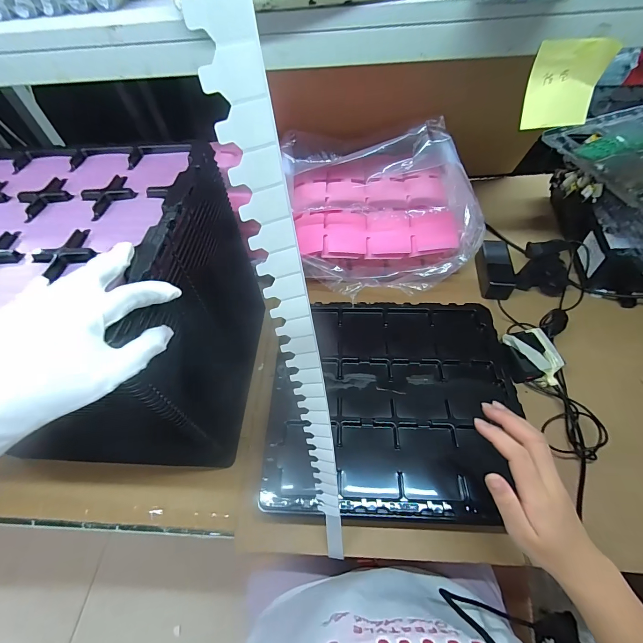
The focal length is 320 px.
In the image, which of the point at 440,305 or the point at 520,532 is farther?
the point at 440,305

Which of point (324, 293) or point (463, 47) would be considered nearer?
point (463, 47)

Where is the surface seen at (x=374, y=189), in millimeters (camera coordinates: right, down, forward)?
(109, -273, 660)

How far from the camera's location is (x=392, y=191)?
0.655 m

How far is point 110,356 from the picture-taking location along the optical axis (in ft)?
0.816

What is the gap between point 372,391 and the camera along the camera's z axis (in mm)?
498

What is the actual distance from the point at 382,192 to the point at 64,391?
0.613 metres

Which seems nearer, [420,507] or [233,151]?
[420,507]

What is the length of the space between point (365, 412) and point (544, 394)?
0.312 metres

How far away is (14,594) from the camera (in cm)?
96.1

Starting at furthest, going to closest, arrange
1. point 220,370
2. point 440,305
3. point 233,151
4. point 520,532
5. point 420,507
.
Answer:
point 233,151, point 440,305, point 220,370, point 420,507, point 520,532

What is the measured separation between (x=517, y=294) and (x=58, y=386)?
77.1 cm

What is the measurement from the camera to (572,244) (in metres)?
0.663

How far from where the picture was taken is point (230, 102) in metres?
0.142

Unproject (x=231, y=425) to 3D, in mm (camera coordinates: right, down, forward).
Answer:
(-141, 164, 507)

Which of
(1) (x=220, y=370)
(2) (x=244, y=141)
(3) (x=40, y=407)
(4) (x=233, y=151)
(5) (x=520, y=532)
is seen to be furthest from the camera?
(4) (x=233, y=151)

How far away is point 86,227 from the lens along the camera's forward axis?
0.355 m

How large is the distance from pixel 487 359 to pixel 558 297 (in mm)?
265

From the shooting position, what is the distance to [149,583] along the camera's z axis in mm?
986

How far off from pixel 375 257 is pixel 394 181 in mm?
192

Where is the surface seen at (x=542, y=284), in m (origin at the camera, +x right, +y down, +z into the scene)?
(0.453, -0.075, 0.655)

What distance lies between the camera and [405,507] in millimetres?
403

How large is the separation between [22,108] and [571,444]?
3.839 feet
